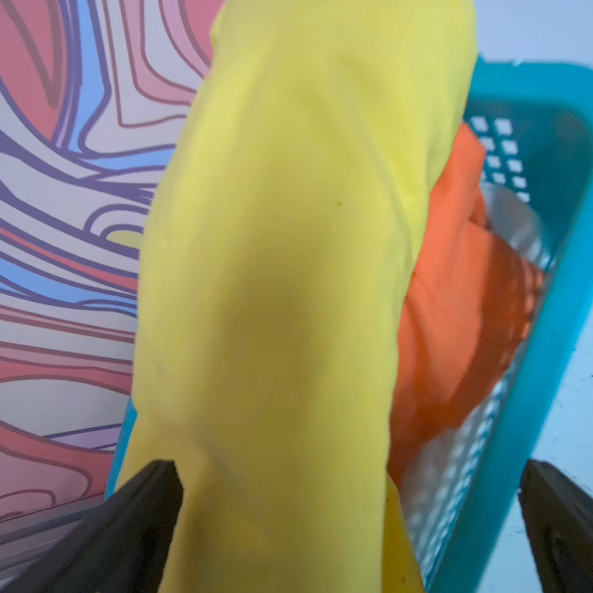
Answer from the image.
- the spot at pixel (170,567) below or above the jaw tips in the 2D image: Below.
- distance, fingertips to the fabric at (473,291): 9.0 centimetres.
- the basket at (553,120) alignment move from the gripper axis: 7.6 centimetres to the right / 7.5 centimetres up.
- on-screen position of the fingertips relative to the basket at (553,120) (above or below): Below.
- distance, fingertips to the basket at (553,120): 13.4 centimetres.
